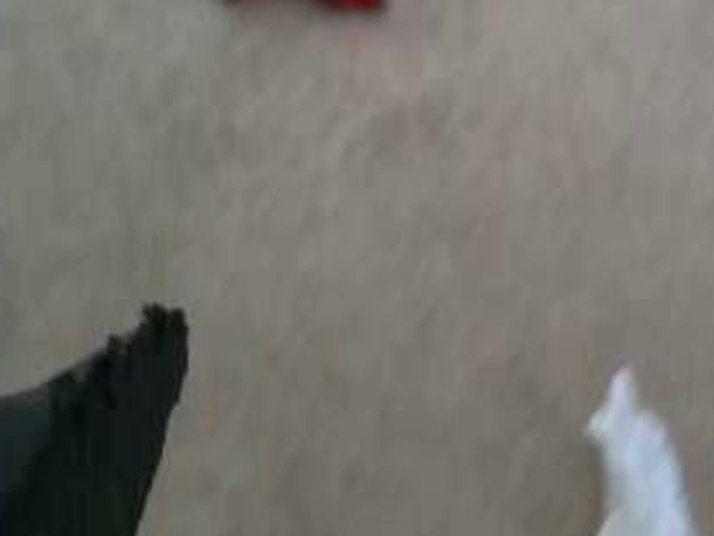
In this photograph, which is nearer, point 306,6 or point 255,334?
point 255,334

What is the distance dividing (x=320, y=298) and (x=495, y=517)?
0.126 meters

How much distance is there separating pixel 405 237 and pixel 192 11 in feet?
0.607

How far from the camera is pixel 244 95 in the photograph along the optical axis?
1.707ft

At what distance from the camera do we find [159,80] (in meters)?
0.515

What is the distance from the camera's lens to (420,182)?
1.648ft

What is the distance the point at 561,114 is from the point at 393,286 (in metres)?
0.179

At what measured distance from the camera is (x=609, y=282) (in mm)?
480

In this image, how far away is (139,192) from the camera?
46.4cm

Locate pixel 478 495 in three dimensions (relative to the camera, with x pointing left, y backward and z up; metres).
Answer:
(-0.057, -0.389, -0.080)

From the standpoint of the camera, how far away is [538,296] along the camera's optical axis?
46.5 cm

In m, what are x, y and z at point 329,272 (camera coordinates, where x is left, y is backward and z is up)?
(0.013, -0.453, -0.002)

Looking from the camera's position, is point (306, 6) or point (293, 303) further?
point (306, 6)

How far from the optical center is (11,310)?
1.351 feet

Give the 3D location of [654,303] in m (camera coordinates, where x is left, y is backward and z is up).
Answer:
(-0.174, -0.477, -0.015)

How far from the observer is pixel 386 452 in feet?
1.301

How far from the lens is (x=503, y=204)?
0.502 meters

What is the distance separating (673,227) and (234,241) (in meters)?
0.270

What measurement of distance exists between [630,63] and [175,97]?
321 millimetres

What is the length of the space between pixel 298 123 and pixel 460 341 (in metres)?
0.148

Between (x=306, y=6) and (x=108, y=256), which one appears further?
(x=306, y=6)
